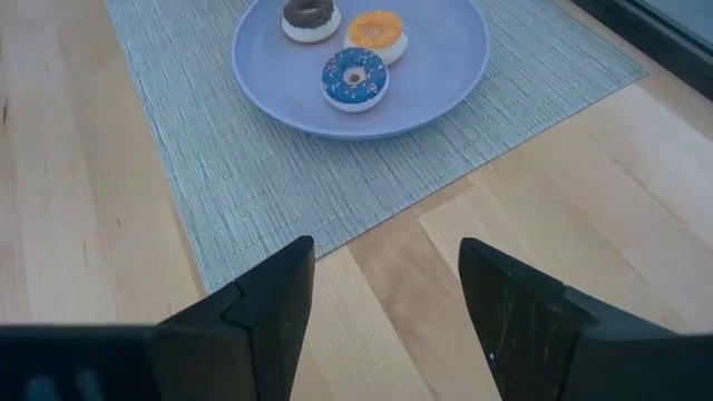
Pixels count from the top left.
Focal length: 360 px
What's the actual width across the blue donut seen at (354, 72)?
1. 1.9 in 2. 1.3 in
1
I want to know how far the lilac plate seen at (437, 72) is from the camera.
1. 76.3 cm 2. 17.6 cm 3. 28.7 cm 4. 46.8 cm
3
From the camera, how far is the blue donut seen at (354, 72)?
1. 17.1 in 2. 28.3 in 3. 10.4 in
3
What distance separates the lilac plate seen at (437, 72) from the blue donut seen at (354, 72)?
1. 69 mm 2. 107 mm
1
